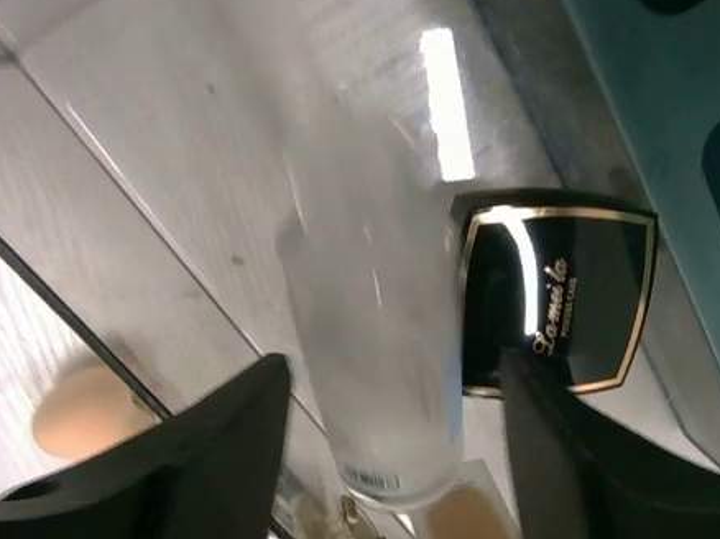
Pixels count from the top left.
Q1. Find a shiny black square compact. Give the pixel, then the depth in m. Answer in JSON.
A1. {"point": [554, 294], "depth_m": 0.195}

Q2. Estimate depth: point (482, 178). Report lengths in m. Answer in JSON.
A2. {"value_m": 0.291}

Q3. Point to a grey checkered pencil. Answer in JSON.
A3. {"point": null}

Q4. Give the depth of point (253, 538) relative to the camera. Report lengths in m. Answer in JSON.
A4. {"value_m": 0.117}

